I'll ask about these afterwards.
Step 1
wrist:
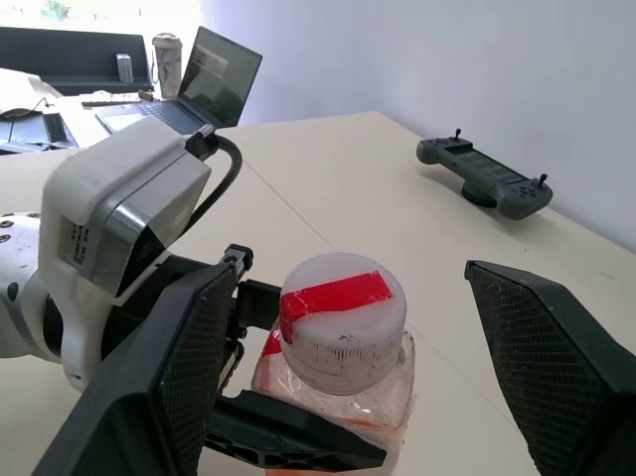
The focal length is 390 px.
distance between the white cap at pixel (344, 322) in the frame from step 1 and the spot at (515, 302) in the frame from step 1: 4.3cm
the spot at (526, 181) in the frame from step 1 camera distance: 54.2cm
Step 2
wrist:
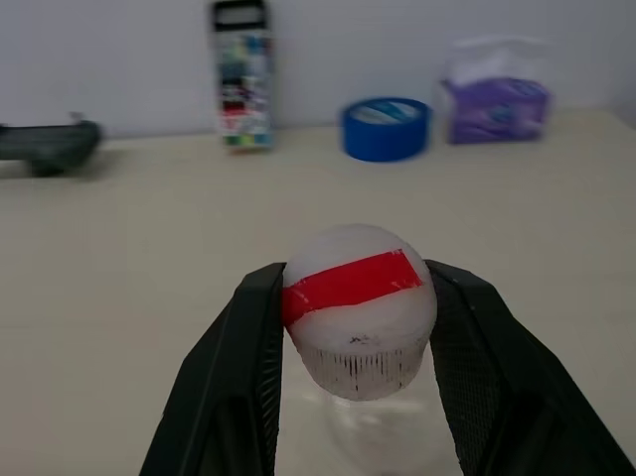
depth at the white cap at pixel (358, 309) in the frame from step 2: 7.5cm
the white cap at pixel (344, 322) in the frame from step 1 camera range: 10.6cm
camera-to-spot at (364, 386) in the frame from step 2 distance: 8.1cm
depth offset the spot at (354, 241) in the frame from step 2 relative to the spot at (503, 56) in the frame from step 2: -41.1cm
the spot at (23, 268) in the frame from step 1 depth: 15.8cm
